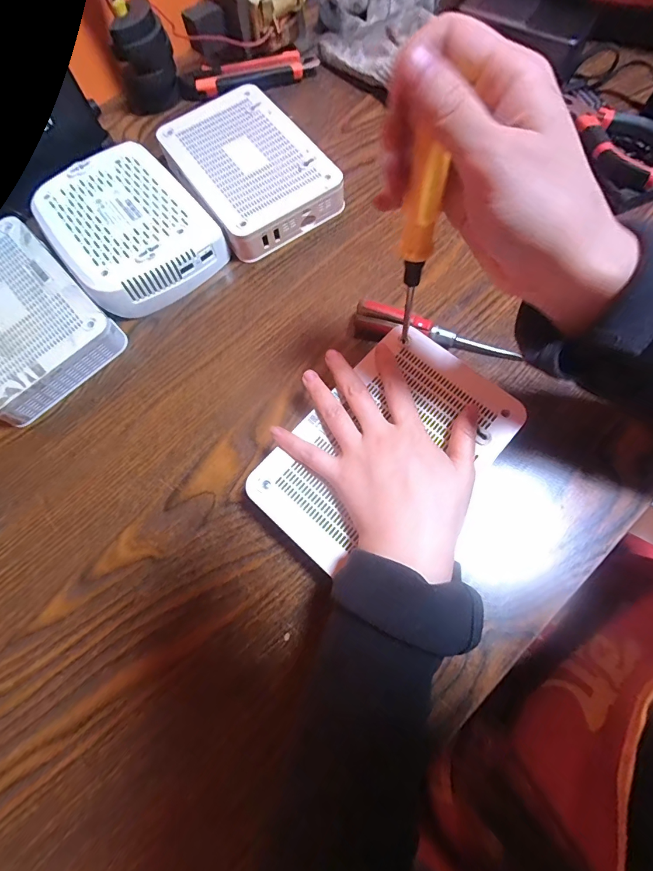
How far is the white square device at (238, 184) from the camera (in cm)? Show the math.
Edges: (203, 104), (303, 235)
Physical size ≈ 16.5 cm
Size in the image = √((303 - 203)² + (235 - 104)²) = 165 px
Focal length ≈ 390 px
Distance from the camera = focal length × physical size / size in the image = 390 × 16.5 / 165 = 39.0 cm
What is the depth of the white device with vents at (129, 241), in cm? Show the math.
Edges: (76, 162), (179, 299)
Physical size ≈ 16.2 cm
Size in the image = √((179 - 76)² + (299 - 162)²) = 171 px
Distance from the camera = focal length × physical size / size in the image = 390 × 16.2 / 171 = 36.9 cm
